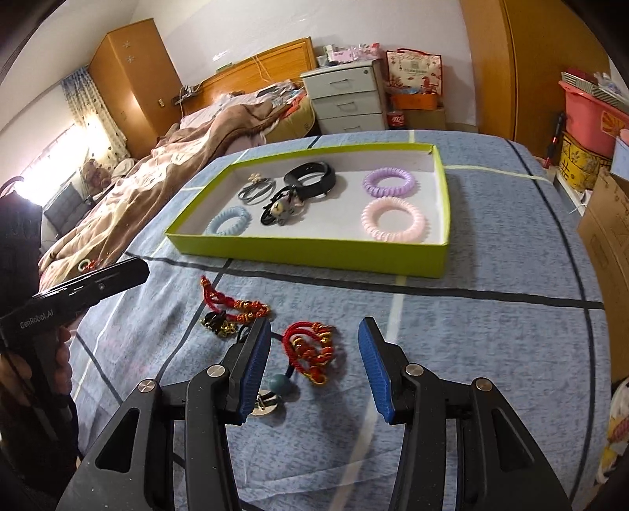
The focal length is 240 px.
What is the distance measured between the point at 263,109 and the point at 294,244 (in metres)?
1.310

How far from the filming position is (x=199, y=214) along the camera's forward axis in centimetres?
28.2

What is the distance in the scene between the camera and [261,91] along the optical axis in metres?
1.333

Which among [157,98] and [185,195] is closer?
[185,195]

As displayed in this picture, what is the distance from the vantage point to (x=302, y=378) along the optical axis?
13.2 cm

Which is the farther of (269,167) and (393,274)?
(269,167)

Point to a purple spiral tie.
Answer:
(388,182)

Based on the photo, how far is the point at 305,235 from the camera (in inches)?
8.35

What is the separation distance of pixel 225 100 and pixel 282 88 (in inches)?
22.02

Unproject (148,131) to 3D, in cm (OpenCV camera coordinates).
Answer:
(-156.7, -125.6, 164.4)

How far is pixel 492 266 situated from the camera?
0.138m

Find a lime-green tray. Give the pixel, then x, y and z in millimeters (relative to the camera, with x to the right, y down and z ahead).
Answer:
[307,256], at (-4, -6, 176)

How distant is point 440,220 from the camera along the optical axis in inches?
7.02

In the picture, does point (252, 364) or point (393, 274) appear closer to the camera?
point (252, 364)

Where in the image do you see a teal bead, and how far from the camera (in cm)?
(279,383), 12.5 cm

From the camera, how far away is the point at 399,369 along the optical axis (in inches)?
3.06

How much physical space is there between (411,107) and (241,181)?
1367 millimetres

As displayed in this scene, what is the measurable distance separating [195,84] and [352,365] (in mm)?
2633

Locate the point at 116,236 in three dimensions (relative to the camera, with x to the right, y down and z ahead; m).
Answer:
(-0.587, -0.083, 0.542)

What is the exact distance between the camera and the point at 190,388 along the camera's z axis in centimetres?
6.4
